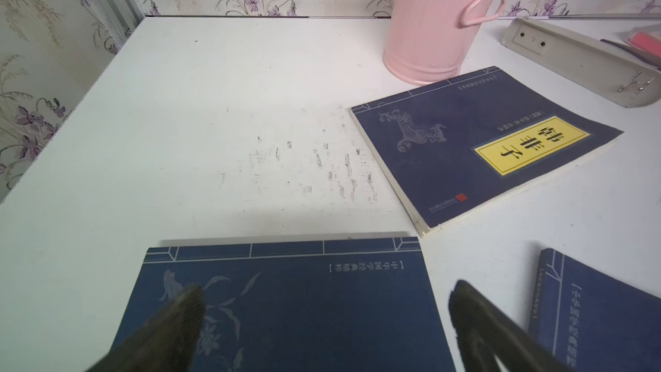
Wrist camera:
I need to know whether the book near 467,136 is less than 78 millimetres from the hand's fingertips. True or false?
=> False
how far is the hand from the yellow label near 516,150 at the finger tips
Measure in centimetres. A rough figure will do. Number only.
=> 20
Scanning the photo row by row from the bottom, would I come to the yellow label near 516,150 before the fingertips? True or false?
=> False
